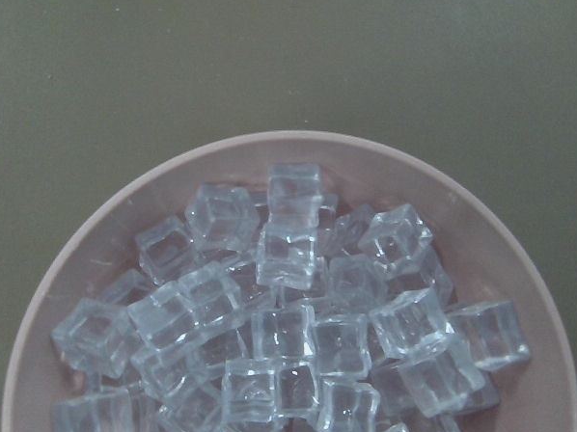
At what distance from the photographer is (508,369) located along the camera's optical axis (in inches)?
7.48

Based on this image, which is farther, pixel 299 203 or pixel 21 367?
pixel 299 203

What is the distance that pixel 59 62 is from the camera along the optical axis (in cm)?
26.9

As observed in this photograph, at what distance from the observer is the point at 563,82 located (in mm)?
286

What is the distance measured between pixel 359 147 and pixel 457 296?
0.288 ft

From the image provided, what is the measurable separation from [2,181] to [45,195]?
0.026 m

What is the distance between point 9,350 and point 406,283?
21.6cm

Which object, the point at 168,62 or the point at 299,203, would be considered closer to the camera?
the point at 299,203

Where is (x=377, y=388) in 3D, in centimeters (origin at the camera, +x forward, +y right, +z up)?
(19.5, 3.9, -7.5)

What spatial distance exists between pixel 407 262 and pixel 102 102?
198mm

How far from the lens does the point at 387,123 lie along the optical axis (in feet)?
0.905

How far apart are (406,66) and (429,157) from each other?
6.0cm

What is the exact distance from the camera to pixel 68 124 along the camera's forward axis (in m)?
0.264

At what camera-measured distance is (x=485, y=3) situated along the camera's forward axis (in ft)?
0.953

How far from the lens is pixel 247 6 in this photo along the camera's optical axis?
0.922ft

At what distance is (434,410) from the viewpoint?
0.189 meters

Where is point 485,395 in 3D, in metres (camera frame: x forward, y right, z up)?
(0.194, 0.086, -0.078)

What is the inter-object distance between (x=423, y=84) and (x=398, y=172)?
12.7 centimetres

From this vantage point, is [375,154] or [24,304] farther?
[24,304]

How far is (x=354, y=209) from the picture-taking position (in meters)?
0.205

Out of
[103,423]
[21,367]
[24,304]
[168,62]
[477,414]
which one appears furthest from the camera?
[168,62]

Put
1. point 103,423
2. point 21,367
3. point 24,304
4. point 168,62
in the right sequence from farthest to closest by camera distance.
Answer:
point 168,62 > point 24,304 > point 103,423 > point 21,367

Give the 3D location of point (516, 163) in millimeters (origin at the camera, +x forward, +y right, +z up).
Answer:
(277, 140, 32)
